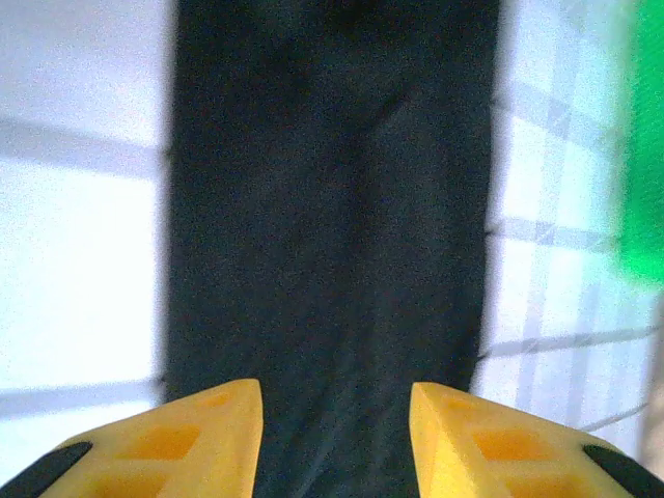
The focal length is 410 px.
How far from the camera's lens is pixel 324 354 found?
232mm

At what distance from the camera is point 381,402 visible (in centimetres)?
26.0

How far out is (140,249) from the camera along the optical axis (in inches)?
6.96

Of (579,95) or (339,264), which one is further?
(579,95)

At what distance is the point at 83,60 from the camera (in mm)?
159

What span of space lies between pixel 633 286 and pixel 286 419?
0.462 meters

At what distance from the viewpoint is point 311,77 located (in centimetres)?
21.1

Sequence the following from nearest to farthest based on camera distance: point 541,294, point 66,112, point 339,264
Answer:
point 66,112, point 339,264, point 541,294

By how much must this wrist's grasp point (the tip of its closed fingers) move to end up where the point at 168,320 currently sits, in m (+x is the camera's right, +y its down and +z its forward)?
(-0.074, -0.003, 0.090)

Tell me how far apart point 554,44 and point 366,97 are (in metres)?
0.217

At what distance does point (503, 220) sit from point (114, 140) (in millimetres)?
274

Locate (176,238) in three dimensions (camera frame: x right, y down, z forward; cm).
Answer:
(-6.8, -0.6, 18.1)

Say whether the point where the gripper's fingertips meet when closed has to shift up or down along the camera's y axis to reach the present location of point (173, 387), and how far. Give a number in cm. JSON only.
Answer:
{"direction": "down", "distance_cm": 2.8}

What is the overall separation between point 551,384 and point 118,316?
38.5 cm

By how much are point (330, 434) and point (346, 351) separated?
49 millimetres

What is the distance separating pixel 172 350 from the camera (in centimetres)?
18.5

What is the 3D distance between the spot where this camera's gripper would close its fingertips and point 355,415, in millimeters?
168

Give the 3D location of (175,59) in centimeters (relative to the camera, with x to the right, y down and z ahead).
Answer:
(-6.7, -8.3, 17.6)

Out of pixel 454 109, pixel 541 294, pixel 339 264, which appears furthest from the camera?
pixel 541 294

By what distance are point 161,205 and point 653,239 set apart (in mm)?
453

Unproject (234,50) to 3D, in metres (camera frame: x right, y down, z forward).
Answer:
(-0.044, -0.094, 0.190)

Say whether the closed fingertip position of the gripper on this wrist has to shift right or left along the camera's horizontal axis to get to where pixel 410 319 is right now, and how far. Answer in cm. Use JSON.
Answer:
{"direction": "right", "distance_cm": 5.1}

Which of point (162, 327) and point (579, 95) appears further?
point (579, 95)

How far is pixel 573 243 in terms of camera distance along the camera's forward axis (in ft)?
1.275

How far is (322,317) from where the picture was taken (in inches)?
8.99

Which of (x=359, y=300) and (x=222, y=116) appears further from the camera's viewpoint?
(x=359, y=300)

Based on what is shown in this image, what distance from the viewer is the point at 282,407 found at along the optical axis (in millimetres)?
219
